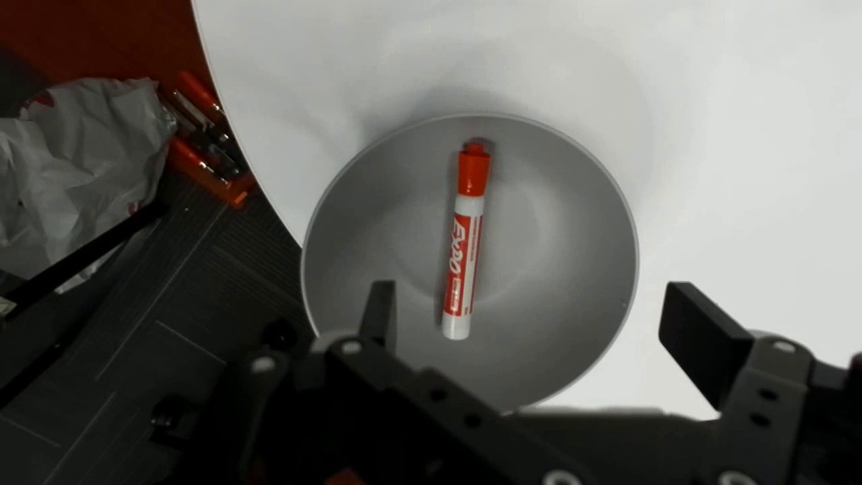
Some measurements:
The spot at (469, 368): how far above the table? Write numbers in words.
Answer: Four centimetres
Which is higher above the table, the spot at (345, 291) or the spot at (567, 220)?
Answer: The spot at (345, 291)
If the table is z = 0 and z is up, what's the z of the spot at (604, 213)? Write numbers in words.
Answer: Five centimetres
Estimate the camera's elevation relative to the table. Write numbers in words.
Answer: Thirty centimetres
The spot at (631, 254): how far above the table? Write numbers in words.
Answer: Seven centimetres
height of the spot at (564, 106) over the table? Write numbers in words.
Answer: Zero centimetres
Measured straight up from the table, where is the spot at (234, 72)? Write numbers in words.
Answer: Zero centimetres
